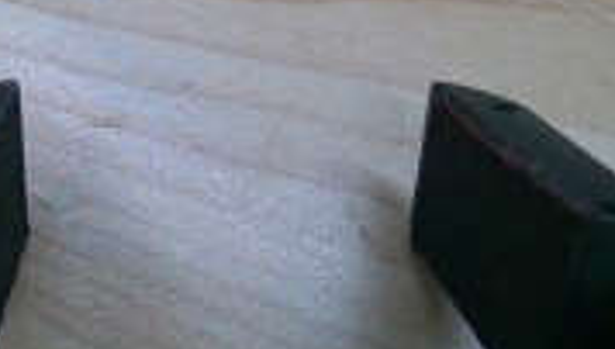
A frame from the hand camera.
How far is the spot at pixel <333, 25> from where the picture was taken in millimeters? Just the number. 131
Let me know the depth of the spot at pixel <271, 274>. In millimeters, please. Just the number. 111
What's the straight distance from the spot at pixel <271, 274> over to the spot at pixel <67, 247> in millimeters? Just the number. 30
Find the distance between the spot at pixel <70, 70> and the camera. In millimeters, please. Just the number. 118
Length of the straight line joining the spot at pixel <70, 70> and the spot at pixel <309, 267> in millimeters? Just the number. 49
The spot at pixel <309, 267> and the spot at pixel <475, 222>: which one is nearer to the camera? spot at pixel <475, 222>
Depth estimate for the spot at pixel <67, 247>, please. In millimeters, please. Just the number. 107
